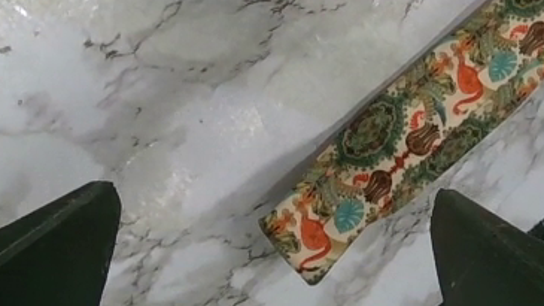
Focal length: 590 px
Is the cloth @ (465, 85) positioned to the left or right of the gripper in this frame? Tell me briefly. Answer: From what I can see, right.
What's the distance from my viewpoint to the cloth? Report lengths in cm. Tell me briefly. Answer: Roughly 27.8 centimeters.
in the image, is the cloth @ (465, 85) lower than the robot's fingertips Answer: No.
